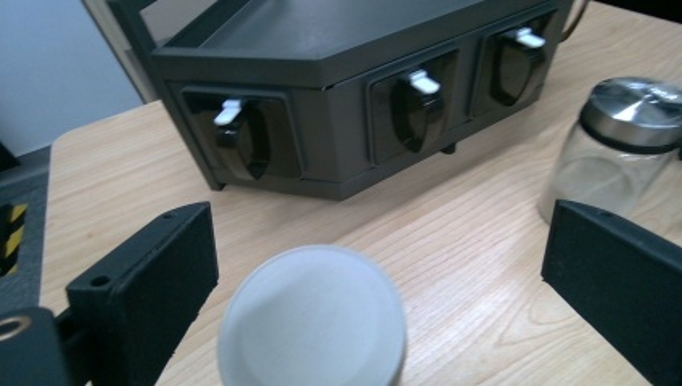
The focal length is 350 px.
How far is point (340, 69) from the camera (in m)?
0.22
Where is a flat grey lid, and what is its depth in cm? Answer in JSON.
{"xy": [314, 327], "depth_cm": 10.2}
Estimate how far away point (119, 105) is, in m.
1.55
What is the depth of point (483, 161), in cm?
31.7
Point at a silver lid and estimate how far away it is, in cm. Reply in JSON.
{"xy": [631, 134], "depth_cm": 19.7}
